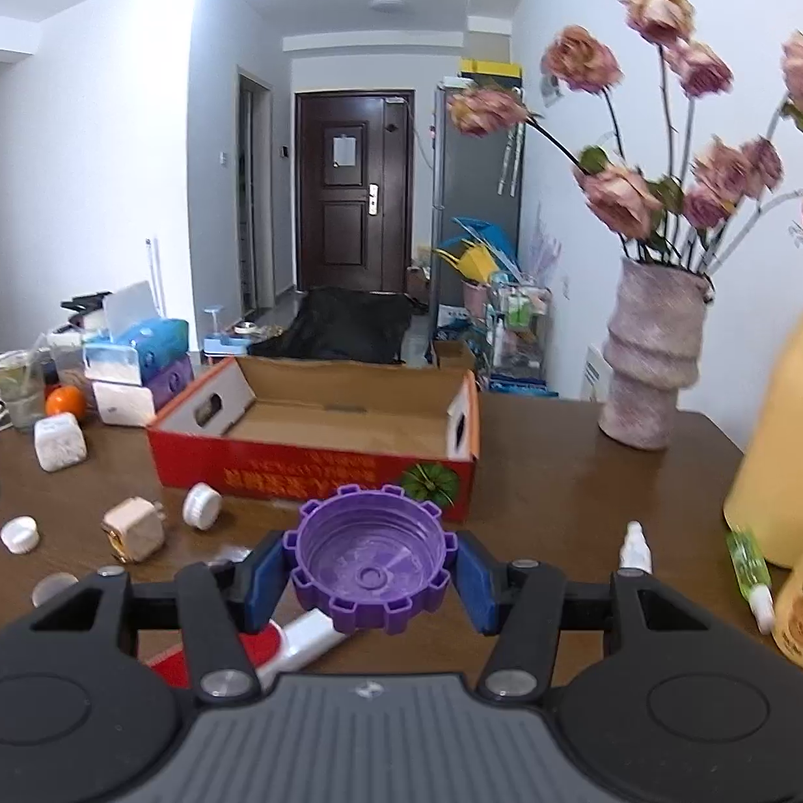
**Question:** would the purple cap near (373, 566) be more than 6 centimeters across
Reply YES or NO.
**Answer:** NO.

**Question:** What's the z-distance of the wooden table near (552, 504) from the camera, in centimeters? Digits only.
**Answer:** 47

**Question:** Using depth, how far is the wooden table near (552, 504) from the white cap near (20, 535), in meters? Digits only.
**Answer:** 0.54

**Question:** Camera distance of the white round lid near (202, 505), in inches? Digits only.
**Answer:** 16

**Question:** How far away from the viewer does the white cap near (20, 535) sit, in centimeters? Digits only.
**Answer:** 37

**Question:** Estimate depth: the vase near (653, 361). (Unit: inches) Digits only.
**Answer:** 20

